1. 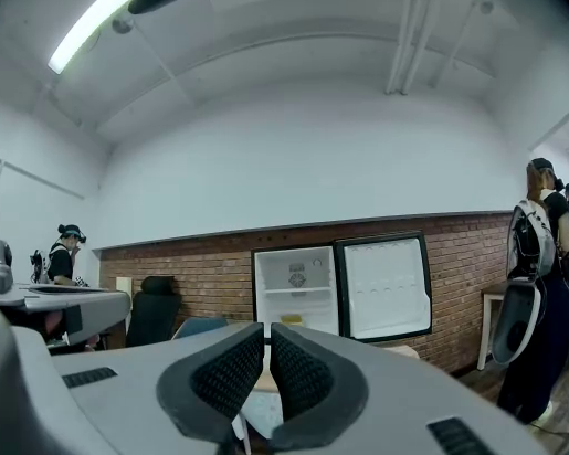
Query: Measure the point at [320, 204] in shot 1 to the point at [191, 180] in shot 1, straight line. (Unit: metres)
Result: 1.11 m
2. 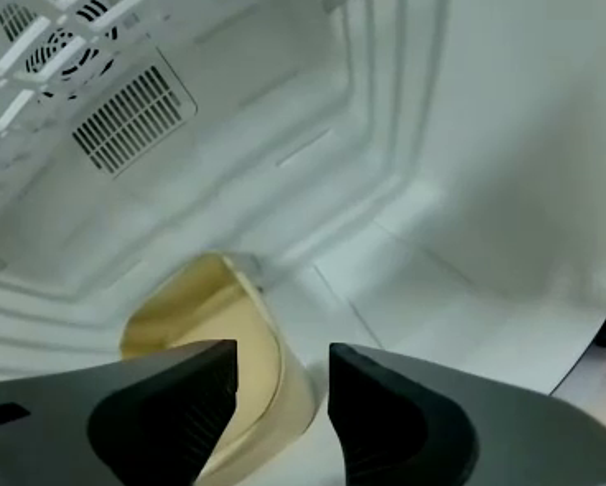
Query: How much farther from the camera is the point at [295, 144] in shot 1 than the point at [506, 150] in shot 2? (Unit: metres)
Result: 1.17 m
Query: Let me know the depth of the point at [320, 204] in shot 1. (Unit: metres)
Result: 1.15 m
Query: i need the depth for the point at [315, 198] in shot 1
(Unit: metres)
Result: 1.17 m
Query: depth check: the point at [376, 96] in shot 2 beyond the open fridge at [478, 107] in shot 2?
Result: yes
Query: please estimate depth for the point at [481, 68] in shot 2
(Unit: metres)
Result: 0.09 m
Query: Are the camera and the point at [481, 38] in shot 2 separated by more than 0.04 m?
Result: yes
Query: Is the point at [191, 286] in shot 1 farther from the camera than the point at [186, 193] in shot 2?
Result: yes
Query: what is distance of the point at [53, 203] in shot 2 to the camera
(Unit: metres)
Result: 0.16 m
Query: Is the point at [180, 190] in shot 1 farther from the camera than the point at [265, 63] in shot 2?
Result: yes
